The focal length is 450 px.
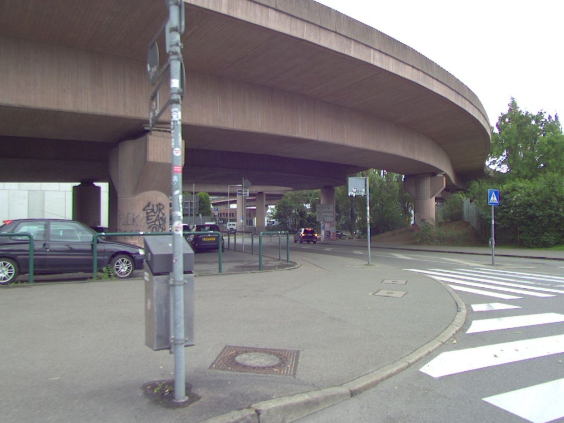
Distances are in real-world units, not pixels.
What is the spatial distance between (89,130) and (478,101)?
79.9ft

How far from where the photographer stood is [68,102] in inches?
548

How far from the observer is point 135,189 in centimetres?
1634

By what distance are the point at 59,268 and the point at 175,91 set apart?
7577 millimetres

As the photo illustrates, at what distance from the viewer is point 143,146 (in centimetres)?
1591

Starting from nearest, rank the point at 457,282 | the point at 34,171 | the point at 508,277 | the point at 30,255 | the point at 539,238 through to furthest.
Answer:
1. the point at 30,255
2. the point at 457,282
3. the point at 508,277
4. the point at 34,171
5. the point at 539,238

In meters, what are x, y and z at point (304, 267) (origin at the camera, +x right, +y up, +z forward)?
(0.64, -1.56, 13.27)

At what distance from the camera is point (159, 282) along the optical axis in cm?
901

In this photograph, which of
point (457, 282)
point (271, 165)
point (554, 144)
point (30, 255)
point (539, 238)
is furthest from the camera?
point (554, 144)

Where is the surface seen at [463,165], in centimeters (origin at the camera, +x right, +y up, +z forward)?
(2537, 622, 6464)

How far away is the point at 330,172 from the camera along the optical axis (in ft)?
155

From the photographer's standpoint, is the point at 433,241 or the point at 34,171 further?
the point at 433,241

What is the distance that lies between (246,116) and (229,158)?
46.3 ft

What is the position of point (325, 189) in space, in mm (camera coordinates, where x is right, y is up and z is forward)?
(5828, 2829, 61656)

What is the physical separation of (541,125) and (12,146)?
212ft

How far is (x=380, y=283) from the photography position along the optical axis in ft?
32.1

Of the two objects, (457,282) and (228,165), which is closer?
(457,282)

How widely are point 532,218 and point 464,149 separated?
16628 mm

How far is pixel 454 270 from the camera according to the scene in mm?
14571

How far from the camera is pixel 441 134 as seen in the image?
36.1m

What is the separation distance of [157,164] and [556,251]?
72.0 feet

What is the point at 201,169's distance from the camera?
106 ft
